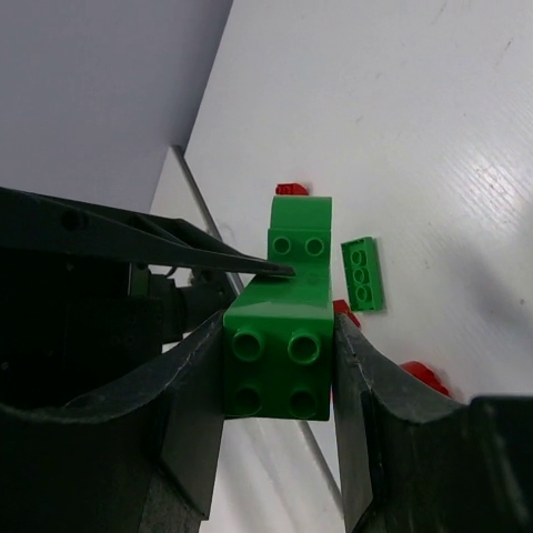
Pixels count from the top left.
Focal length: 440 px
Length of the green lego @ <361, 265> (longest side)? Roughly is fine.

Approx. 6 centimetres.

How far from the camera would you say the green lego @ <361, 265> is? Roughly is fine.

Approx. 38 centimetres.

